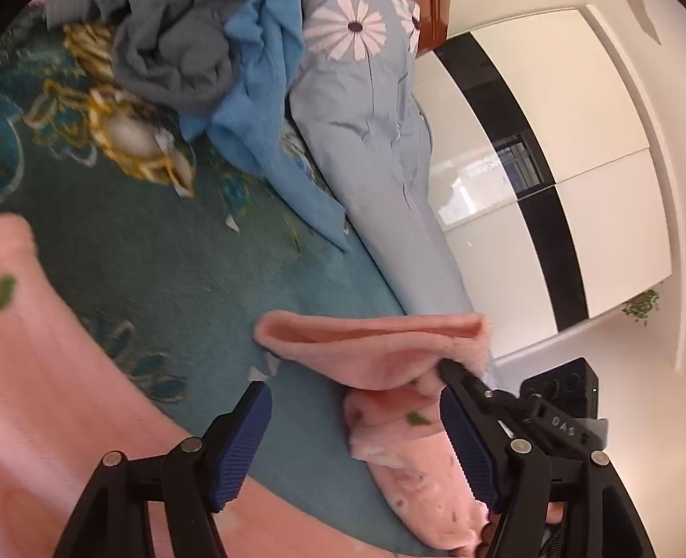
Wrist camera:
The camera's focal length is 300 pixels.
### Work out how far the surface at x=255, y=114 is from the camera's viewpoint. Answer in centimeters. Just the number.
19.2

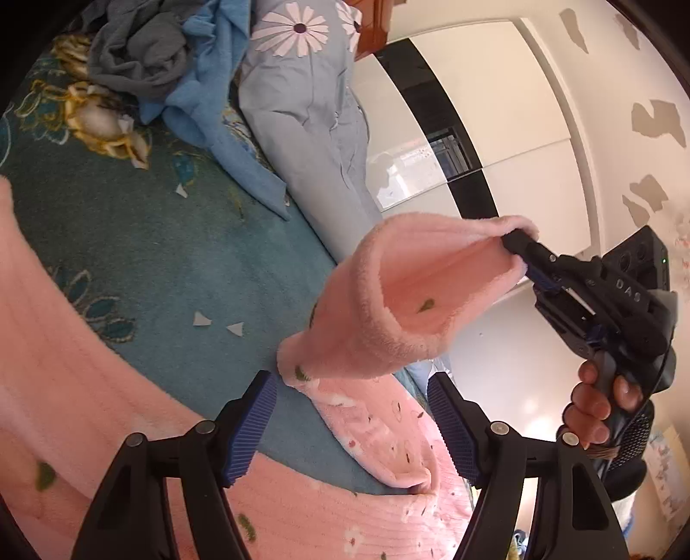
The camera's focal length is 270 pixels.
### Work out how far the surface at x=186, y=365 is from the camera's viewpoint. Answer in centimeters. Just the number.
14.3

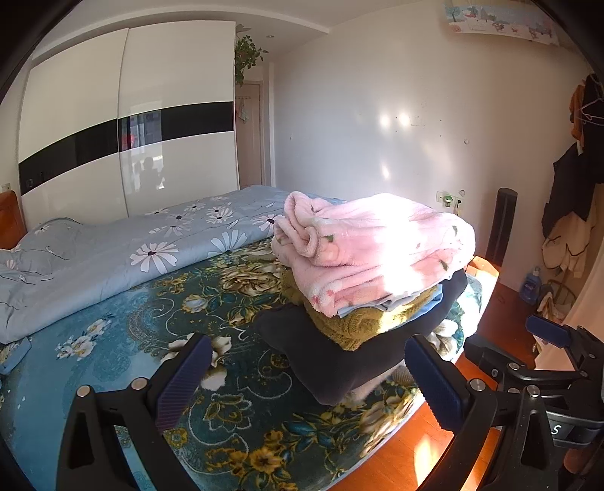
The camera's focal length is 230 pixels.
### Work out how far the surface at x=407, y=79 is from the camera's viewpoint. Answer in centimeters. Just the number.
141.4

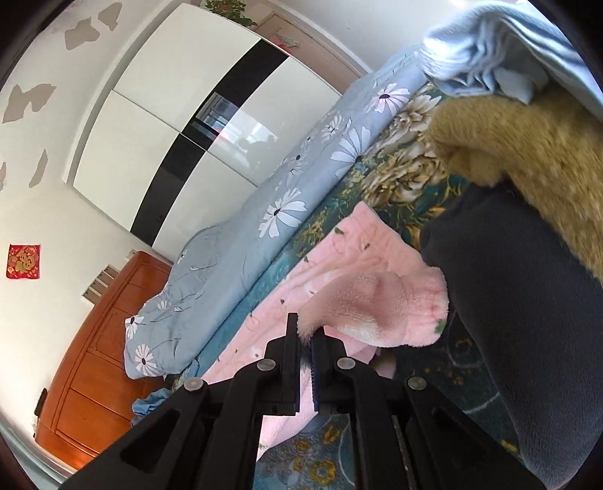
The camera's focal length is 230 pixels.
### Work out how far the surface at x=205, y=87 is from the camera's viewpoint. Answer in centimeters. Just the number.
135.5

